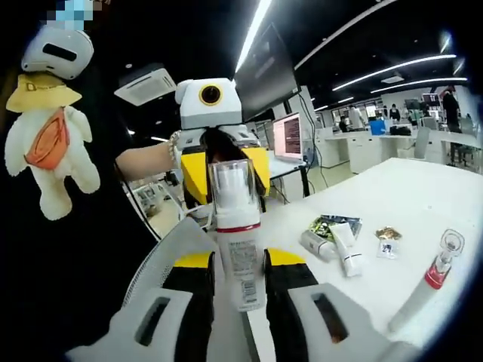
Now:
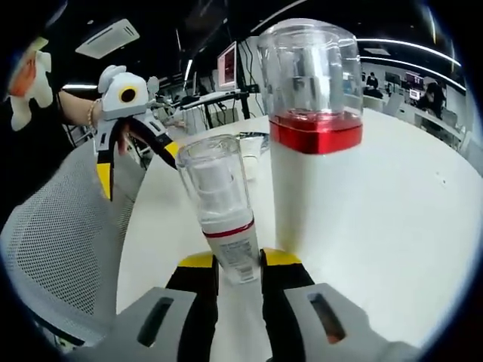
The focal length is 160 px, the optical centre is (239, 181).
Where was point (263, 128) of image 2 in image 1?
[340, 208]
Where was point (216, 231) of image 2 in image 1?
moved
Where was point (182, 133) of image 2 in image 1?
hidden
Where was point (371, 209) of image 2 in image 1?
out of view
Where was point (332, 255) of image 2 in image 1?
out of view
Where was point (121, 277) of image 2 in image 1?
out of view
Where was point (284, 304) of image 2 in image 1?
on the gripper
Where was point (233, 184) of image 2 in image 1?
moved
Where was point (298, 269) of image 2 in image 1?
on the gripper
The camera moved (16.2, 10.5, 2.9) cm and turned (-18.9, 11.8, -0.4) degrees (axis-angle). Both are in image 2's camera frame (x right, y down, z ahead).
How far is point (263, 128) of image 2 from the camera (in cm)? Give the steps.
Same point in image 1: (340, 208)
Lens distortion: too large to triangulate
Estimated depth ≈ 50.3 cm
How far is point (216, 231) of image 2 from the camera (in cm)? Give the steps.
Same point in image 1: it moved, so can't triangulate
Estimated depth ≈ 7.7 cm
